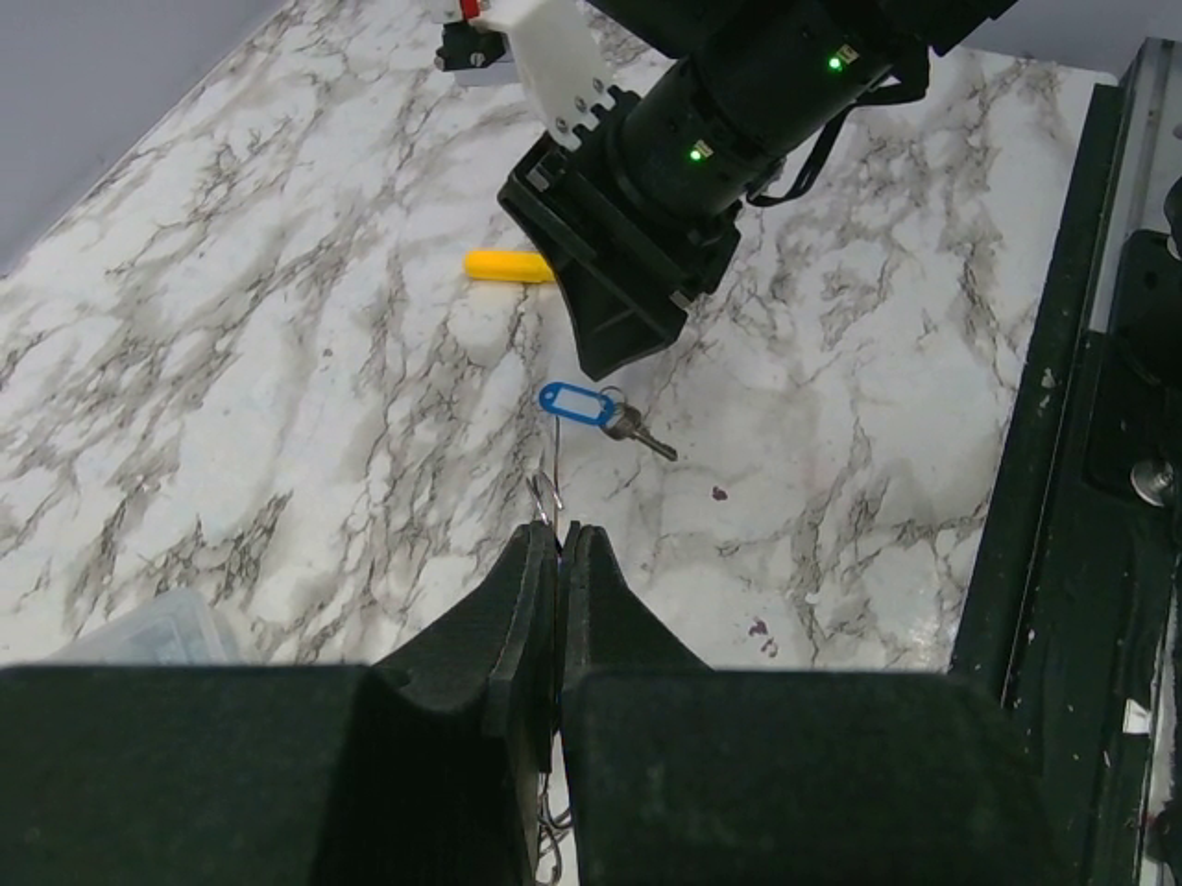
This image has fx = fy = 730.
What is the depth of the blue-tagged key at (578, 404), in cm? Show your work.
Physical span ≈ 4.8 cm
Endpoints: (540, 393), (613, 414)
Span in the image = sqrt((613 - 540)^2 + (414 - 393)^2) = 76 px
Depth = focal length * physical span / span in the image = 730 * 4.8 / 76 = 46.1 cm
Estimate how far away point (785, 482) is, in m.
0.415
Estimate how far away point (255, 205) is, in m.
0.560
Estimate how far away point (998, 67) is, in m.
0.569
